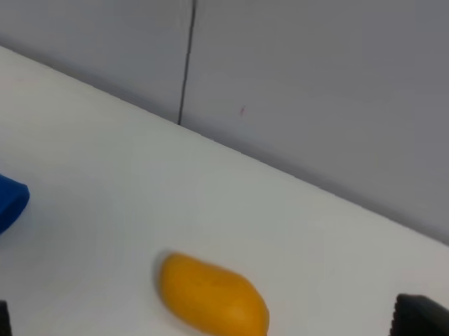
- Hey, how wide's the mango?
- Somewhere near 6.3 centimeters.
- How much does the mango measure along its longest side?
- It measures roughly 11.3 centimeters.
